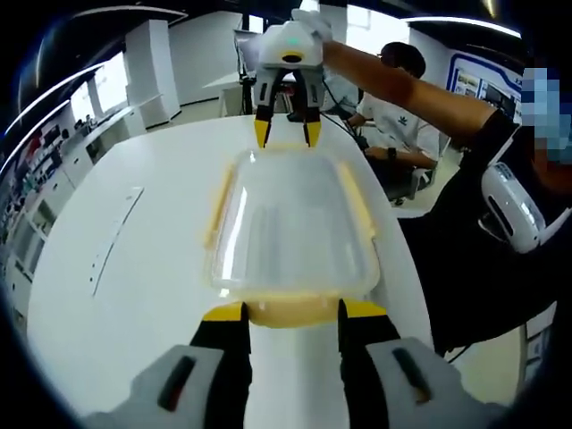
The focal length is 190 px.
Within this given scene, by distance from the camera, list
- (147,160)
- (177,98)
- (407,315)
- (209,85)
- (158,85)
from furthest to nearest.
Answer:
(177,98) → (158,85) → (209,85) → (147,160) → (407,315)

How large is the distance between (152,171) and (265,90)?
16.33 inches

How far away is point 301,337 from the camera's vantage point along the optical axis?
0.185 meters

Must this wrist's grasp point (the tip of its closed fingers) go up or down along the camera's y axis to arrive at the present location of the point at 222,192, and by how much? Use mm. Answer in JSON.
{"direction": "up", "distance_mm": 71}

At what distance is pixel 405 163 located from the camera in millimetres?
716

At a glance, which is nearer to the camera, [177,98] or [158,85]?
[158,85]

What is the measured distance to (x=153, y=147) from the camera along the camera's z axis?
0.526m

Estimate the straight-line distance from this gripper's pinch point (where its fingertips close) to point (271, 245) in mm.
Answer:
91

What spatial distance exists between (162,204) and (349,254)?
1.200 feet

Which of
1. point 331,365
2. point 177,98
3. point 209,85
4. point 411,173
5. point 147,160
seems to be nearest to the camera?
point 331,365

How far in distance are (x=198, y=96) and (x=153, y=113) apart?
1.205 m

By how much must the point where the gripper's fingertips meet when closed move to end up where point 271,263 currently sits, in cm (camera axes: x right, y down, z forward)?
(-1.9, 0.3, 7.4)

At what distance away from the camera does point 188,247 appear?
0.872ft

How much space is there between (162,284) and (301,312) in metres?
0.233

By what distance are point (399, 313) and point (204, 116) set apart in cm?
365.5

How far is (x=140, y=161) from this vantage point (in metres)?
0.468

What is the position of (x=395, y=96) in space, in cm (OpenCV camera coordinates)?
(20.7, -23.0, 27.7)

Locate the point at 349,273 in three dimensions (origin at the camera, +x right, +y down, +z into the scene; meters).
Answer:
(0.061, 0.062, 0.184)

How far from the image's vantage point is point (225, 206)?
0.171 meters

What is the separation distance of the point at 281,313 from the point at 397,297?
0.196 metres

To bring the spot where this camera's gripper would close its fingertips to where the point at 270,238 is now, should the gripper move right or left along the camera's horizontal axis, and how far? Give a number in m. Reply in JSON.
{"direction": "left", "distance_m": 0.021}

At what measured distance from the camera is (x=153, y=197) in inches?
13.54

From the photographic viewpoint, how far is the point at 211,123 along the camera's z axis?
0.621 m

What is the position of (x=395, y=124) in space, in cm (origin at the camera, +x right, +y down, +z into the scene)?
(53.0, -45.1, 77.2)

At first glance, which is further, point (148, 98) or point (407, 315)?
point (148, 98)

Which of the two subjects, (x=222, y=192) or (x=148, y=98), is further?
(x=148, y=98)

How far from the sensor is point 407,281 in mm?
226
